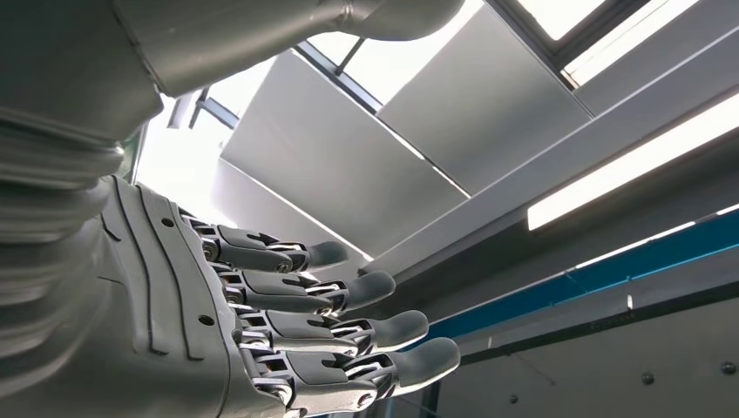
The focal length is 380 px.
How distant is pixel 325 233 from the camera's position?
381.1 cm

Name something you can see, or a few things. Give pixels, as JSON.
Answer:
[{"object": "blue beam", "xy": [610, 271]}, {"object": "long lit light strip", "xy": [628, 165]}]

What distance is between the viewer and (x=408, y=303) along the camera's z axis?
3.826 metres
